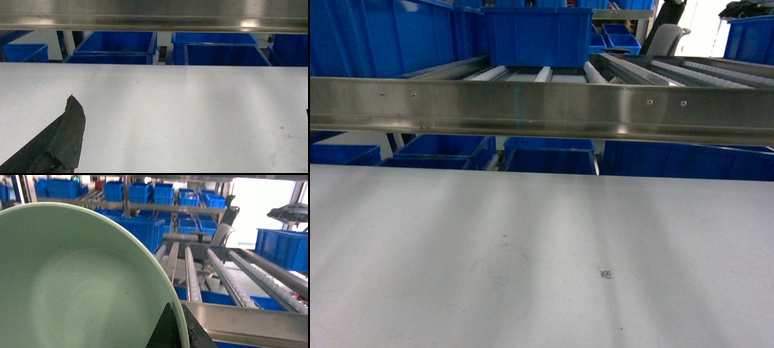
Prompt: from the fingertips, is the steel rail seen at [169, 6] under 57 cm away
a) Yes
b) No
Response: a

